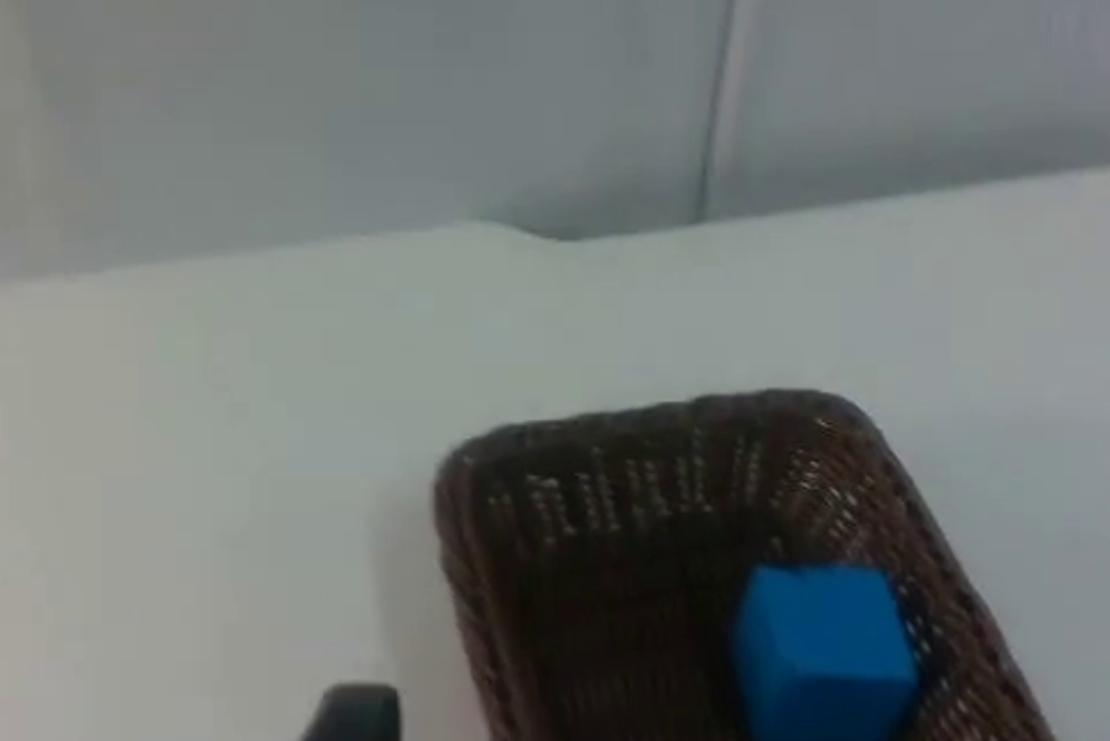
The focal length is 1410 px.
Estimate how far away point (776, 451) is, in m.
0.606
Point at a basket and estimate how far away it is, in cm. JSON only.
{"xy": [605, 536], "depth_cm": 61.1}
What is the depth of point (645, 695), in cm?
56.9
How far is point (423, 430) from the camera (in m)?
0.680
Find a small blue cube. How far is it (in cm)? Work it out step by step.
Position in the image: (820, 652)
Endpoints: (735, 657), (912, 657)
Span in the image = 912 − 735 = 177 px
Actual span ≈ 7.0 cm
Depth = focal length × actual span / span in the image = 1410 × 7.0 / 177 = 55.8 cm
